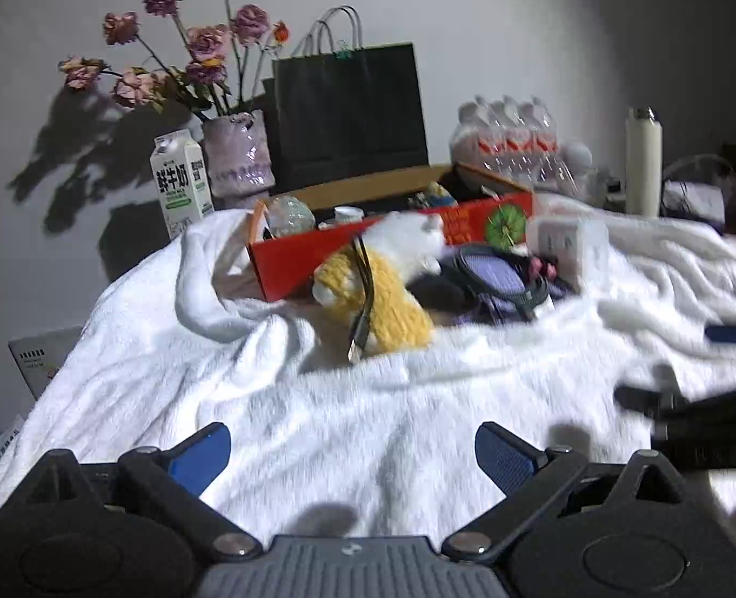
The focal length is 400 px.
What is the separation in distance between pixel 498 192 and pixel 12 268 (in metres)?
1.198

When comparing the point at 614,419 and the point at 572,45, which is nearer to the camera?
the point at 614,419

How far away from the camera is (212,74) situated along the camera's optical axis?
53.1 cm

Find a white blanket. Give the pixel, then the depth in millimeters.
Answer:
(303, 408), 256 millimeters

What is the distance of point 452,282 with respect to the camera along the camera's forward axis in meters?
0.326

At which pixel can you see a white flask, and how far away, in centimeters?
[641,165], 53.5 centimeters

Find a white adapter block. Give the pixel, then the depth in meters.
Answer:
(569, 251), 0.341 meters

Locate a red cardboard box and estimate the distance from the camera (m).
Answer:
[303, 256], 0.419 m

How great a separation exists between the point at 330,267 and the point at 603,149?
816 millimetres

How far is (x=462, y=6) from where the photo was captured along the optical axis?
2.136 ft

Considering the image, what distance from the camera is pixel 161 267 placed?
0.463 metres

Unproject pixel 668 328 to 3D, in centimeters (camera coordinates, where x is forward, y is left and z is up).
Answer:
(26.9, -25.2, -2.0)

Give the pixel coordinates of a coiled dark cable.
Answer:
(515,288)

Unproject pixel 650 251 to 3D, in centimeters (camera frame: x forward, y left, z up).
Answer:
(39.6, -33.8, 6.3)

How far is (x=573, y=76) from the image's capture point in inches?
28.02

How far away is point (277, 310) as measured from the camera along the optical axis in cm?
41.3

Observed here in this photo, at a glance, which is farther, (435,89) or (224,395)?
(435,89)

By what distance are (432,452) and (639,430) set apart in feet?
0.421

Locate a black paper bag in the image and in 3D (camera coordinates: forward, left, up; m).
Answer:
[353,111], at (0.648, 0.024, 0.327)

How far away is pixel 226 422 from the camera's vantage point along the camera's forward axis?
249 mm

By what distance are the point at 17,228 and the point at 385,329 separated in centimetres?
107.9

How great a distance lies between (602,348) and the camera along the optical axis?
27.6 cm

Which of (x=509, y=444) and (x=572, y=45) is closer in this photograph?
(x=509, y=444)
